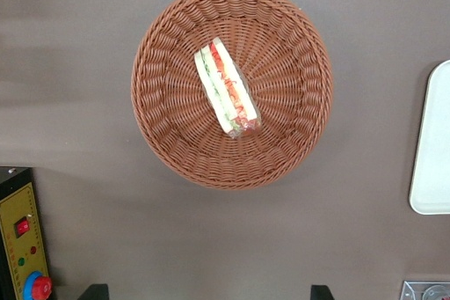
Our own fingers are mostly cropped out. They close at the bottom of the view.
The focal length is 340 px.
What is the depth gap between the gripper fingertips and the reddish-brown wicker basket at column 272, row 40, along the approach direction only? about 0.381 m
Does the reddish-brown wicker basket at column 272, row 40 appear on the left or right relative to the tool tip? right
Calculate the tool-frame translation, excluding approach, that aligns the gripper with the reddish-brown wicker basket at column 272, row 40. right: 0.065 m and up: 0.201 m
